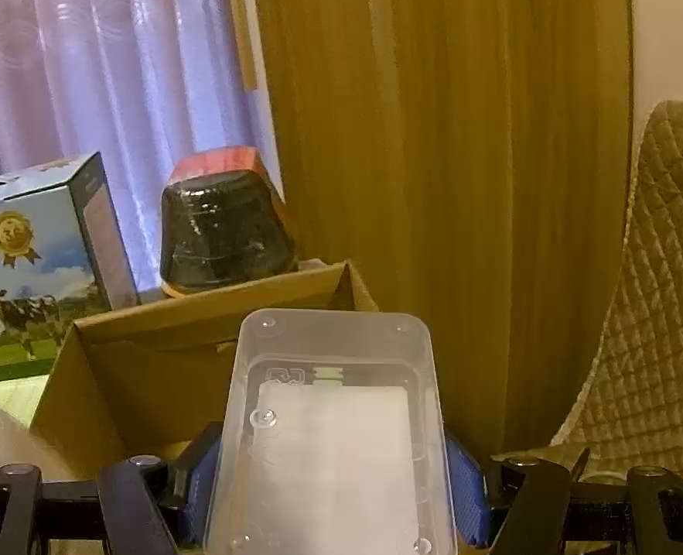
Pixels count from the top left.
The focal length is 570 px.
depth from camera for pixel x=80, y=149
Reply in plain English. The range from the camera to pixel x=80, y=149 is 139.5 centimetres.
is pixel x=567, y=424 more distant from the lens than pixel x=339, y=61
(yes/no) yes
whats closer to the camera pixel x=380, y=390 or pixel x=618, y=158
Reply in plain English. Between pixel x=380, y=390 and pixel x=618, y=158, the lens is nearest to pixel x=380, y=390.
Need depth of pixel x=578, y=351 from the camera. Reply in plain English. From the look of it, pixel x=578, y=351 is 90.0 centimetres from the camera.
